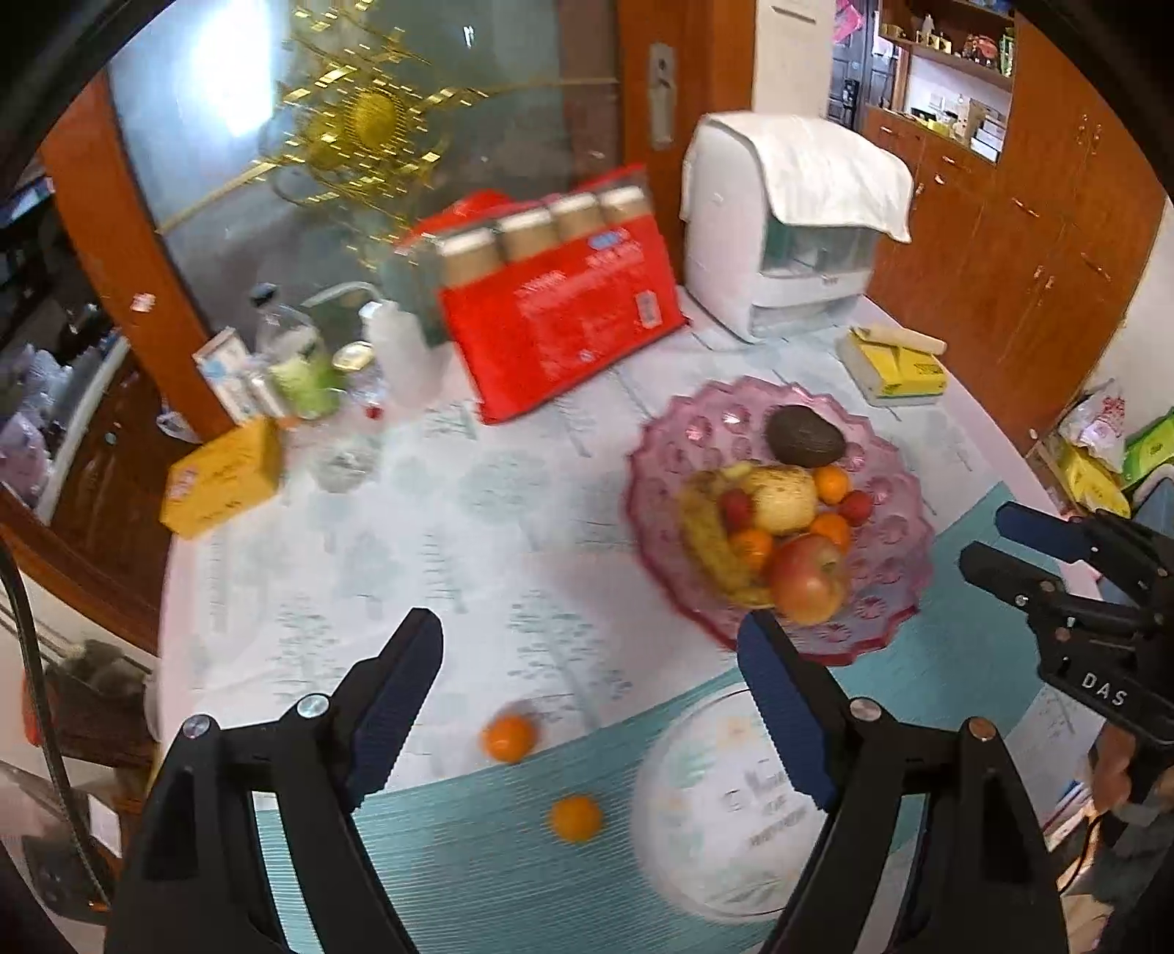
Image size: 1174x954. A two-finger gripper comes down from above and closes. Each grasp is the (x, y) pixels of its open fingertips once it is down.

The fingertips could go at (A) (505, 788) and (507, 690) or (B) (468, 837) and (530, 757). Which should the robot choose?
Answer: A

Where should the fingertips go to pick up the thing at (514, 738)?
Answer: [[505, 775], [522, 704]]

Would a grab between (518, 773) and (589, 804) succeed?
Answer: No

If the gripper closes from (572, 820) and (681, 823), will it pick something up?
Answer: No

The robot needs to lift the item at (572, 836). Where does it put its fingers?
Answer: [[542, 800], [613, 831]]

